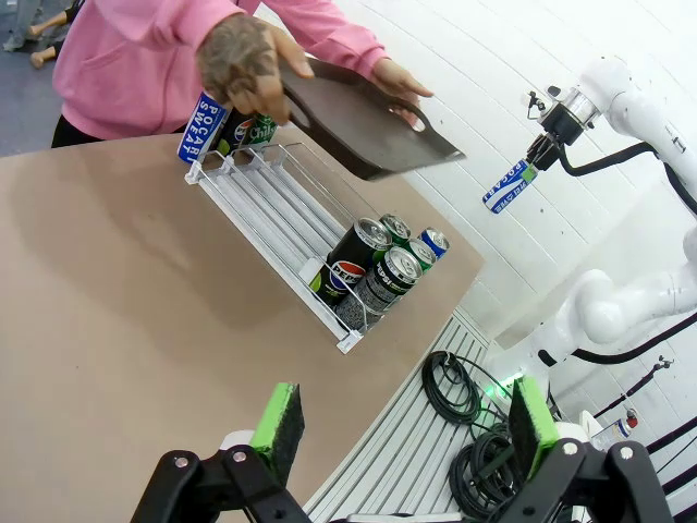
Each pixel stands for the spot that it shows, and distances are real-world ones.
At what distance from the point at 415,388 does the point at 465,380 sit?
17.3cm

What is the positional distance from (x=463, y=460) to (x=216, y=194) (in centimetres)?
67.9

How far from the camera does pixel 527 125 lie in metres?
1.665

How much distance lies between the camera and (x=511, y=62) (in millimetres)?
1605

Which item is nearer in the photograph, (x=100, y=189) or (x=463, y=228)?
(x=100, y=189)

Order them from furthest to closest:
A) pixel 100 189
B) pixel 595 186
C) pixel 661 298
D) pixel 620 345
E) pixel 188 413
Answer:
1. pixel 620 345
2. pixel 595 186
3. pixel 661 298
4. pixel 100 189
5. pixel 188 413

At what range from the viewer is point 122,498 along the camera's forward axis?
26.4cm

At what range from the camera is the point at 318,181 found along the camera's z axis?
0.841 meters

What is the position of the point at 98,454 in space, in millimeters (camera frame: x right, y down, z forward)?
(-226, 171, 277)

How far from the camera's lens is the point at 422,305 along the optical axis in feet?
2.442

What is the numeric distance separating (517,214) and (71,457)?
195.0 centimetres

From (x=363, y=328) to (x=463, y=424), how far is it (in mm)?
439

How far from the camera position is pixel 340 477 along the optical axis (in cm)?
55.8

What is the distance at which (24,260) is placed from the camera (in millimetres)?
340

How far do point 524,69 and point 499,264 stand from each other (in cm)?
100.1

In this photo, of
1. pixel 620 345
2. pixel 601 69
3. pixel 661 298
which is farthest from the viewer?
pixel 620 345

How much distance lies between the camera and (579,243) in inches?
66.21

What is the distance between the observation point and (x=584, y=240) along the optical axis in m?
1.665

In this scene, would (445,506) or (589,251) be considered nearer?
(445,506)

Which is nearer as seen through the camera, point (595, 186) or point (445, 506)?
point (445, 506)

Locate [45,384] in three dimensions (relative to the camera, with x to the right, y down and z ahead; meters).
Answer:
(-0.288, 0.112, 0.284)

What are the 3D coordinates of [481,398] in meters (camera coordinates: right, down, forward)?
(0.328, 0.323, 0.892)

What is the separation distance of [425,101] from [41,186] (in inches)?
72.59
